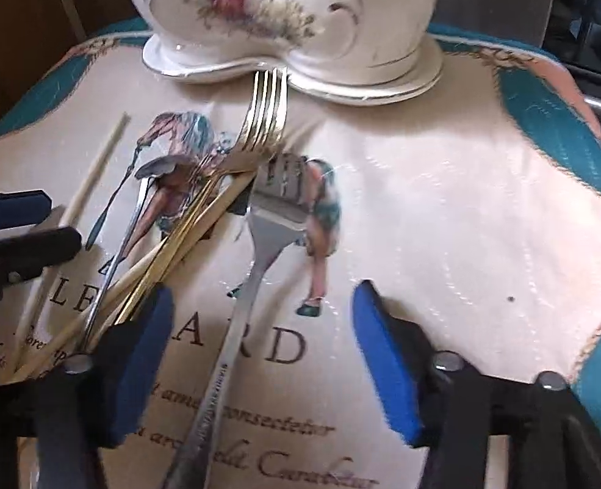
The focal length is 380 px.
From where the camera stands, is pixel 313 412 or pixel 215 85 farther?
pixel 215 85

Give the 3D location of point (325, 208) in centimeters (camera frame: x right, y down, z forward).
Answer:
(1.1, -1.5, 15.8)

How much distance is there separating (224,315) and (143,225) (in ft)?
0.196

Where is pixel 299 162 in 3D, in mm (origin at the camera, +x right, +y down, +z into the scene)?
(0, -39, 174)

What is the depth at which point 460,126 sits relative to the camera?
0.589 ft

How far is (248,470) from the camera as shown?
104mm

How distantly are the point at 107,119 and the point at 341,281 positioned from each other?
0.578 ft

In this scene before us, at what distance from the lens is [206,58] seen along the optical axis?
0.186m

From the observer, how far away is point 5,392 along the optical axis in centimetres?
6.1

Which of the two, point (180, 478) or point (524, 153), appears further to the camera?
point (524, 153)

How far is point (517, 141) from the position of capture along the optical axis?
6.73 inches

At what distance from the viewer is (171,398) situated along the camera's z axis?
0.118m

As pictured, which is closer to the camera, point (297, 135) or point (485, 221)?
point (485, 221)

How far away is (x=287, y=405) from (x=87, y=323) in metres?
0.085

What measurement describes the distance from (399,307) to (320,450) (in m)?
0.057

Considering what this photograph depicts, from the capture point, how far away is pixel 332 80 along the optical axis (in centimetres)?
17.2

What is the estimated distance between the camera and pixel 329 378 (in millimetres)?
120

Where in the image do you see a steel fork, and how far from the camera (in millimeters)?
(251, 283), 142 millimeters
